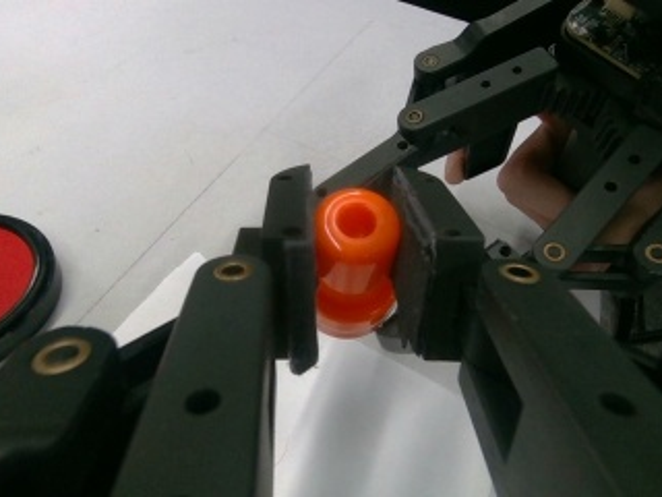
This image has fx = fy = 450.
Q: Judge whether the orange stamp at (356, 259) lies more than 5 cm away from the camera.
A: Yes.
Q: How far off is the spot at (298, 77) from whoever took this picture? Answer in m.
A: Around 0.305 m.
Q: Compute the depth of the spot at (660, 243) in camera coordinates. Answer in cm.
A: Around 11.0 cm.
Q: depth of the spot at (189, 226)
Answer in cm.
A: Around 20.9 cm.
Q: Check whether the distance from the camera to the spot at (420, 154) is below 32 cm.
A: Yes.
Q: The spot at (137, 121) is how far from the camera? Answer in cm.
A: Around 25.0 cm.
